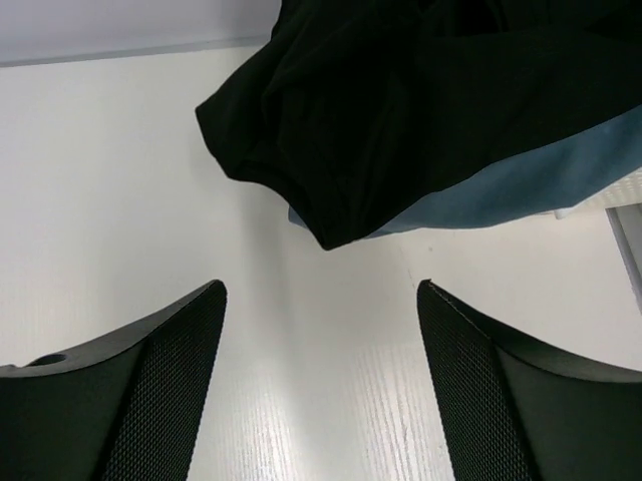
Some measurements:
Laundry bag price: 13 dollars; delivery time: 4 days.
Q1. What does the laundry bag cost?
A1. The laundry bag costs 13 dollars.

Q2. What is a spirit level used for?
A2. A spirit level is used to check whether a surface is level or upright.

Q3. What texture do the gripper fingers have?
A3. Fine ridges

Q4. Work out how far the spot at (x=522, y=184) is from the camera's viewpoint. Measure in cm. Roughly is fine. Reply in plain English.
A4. Looking through the camera, the spot at (x=522, y=184) is about 19cm away.

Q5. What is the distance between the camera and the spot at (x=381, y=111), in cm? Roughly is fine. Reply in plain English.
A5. In this image, the depth of the spot at (x=381, y=111) is roughly 19cm.

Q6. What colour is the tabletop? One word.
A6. White

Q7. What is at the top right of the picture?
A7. Dark folded fabric

